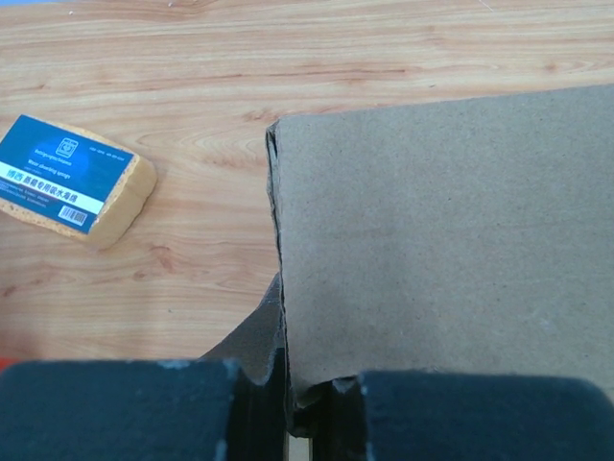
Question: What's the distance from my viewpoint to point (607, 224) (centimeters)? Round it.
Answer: around 8 centimeters

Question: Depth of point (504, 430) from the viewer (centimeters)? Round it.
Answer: around 3 centimeters

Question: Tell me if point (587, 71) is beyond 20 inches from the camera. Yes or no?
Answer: no

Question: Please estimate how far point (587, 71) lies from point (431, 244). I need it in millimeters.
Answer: around 297 millimeters

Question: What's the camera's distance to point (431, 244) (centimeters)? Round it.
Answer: around 8 centimeters

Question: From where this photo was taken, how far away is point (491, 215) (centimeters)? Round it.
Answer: around 8 centimeters

